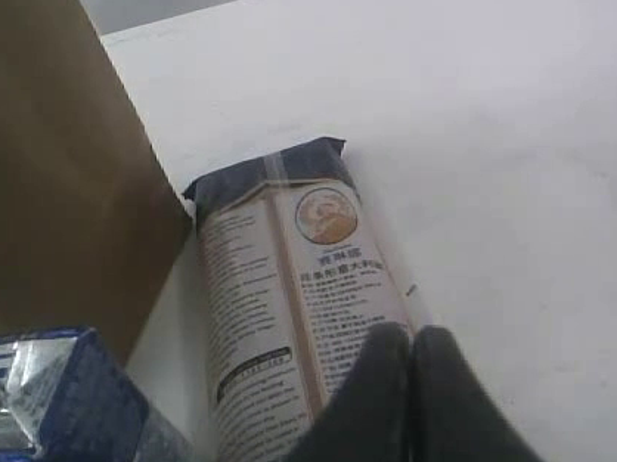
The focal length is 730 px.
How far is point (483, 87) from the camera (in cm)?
47.8
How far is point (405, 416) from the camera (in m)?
0.091
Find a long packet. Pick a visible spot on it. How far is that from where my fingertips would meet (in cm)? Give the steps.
Where the fingertips would meet: pixel (404, 379), depth ~ 12.0 cm
Long packet: pixel (267, 344), depth ~ 30.4 cm
Forward = object depth - fingertip depth = 30.4 - 12.0 = 18.4 cm
Right of the fingertips ~ -5.8 cm
Down from the fingertips ~ 3.4 cm
Straight-line distance = sqrt(forward**2 + right**2 + down**2) = sqrt(18.4**2 + (-5.8)**2 + 3.4**2) = 19.6 cm
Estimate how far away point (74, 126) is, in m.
0.326
